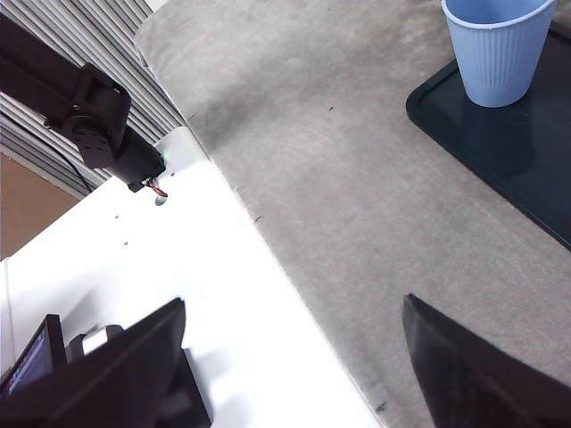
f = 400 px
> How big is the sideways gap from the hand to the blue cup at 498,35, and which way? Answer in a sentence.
The sideways correction needed to align the end effector with the blue cup at 498,35 is 15.0 centimeters to the right.
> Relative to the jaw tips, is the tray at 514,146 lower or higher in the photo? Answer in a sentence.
The tray at 514,146 is higher in the photo.
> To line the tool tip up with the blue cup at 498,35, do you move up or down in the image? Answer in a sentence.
From the wrist cam's viewpoint, getting the tool on the blue cup at 498,35 means going up.
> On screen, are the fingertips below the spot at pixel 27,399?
No.
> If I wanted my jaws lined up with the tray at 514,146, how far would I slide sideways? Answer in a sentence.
The arm's lateral step to align the jaws with the tray at 514,146 is 19.5 centimeters to the right.
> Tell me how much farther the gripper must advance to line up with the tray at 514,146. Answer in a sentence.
Depth-wise, along the approach, the tray at 514,146 lies in front of the fingers by 24.9 centimeters.
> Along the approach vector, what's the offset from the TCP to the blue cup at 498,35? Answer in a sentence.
The fingertips would draw level with the blue cup at 498,35 after a forward move of 21.9 centimeters.
